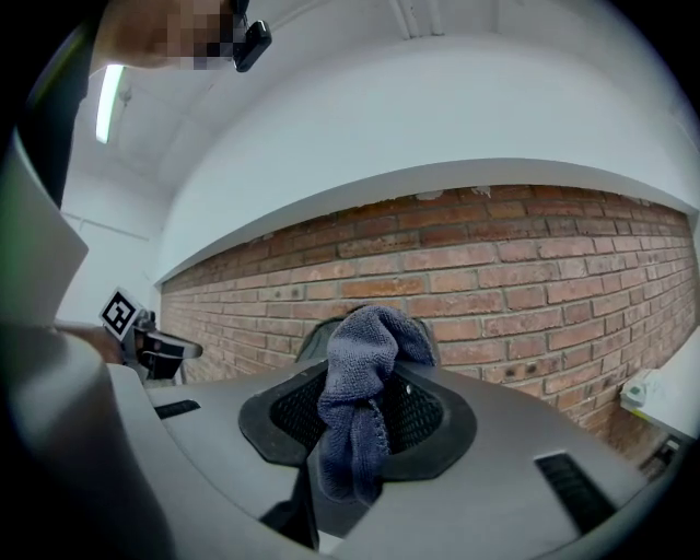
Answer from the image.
I need to know: is point (x=319, y=327) over 20 cm from the camera?
Yes
Distance of the cloth at (x=361, y=394) relative to point (x=389, y=281)? Measure in centimeters.
My estimate is 35.9 cm.
Give the depth of the cloth at (x=361, y=394) relative to the camera. Measure in centimeters.
The depth is 7.5 cm.
How far off is point (x=209, y=205) from whoever took this picture? Measure in centimeters.
I'd estimate 65.3 cm.
please estimate depth for point (x=316, y=384)
Measure in centimeters.
It's 7.9 cm away.
Does the gap between the lens and point (x=397, y=222) exceed 30 cm?
Yes
